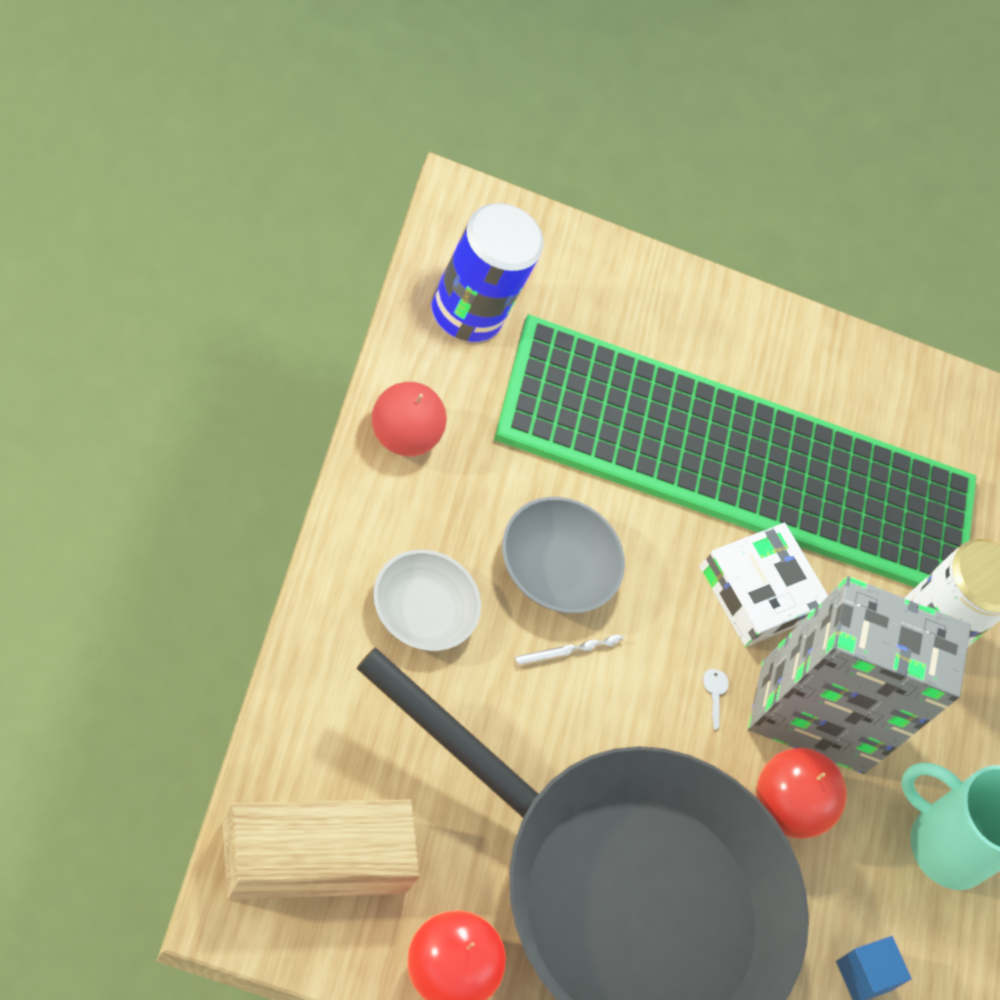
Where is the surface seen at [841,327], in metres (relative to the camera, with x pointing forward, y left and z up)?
(1.952, -0.316, 0.160)

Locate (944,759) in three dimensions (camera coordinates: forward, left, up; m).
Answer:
(1.766, -0.373, -0.218)

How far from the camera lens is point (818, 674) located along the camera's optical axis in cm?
161.9

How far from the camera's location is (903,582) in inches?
72.18

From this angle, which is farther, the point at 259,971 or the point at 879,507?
the point at 879,507

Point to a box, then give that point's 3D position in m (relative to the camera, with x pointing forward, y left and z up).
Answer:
(763, 584), at (1.757, -0.220, -0.070)

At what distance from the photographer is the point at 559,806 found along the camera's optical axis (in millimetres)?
1622

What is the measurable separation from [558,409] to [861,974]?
529 mm

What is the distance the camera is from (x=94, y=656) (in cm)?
229.2

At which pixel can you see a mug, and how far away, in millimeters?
(952, 828), 1658 millimeters

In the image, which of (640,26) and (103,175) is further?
(640,26)

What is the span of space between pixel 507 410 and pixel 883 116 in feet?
4.69

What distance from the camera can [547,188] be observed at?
2778mm

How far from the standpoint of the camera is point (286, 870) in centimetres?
151.0

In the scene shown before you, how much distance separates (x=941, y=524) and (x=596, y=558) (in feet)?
1.08

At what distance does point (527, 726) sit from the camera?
166.8cm

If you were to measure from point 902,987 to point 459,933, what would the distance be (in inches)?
15.16

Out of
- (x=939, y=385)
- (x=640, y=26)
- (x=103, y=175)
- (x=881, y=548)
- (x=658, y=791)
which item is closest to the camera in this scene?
(x=658, y=791)

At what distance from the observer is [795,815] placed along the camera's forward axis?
1642 millimetres
